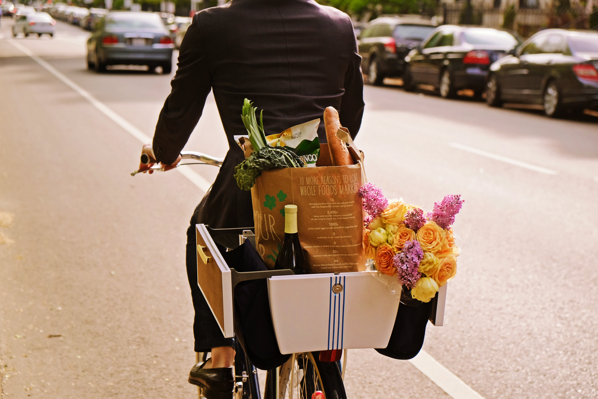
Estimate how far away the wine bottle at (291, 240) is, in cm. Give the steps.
Endpoints: (294, 204), (294, 273)
Real span: about 18.1 cm
Span in the image = 273 - 204 = 69 px
Focal length: about 730 px
Depth = focal length * real span / span in the image = 730 * 18.1 / 69 = 191.5 cm
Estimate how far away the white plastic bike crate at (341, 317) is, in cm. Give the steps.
Endpoints: (271, 315), (397, 307)
Real span: about 33.2 cm
Span in the image = sqrt((397 - 271)^2 + (315 - 307)^2) = 126 px
Depth = focal length * real span / span in the image = 730 * 33.2 / 126 = 192.3 cm
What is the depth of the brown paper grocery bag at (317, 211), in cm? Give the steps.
Endpoints: (253, 217), (362, 217)
Real span: about 28.5 cm
Span in the image = 362 - 253 = 109 px
Depth = focal length * real span / span in the image = 730 * 28.5 / 109 = 190.9 cm
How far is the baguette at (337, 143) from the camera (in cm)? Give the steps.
Endpoints: (325, 108), (343, 165)
Real span: about 16.7 cm
Span in the image = sqrt((343 - 325)^2 + (165 - 108)^2) = 60 px
Depth = focal length * real span / span in the image = 730 * 16.7 / 60 = 203.2 cm
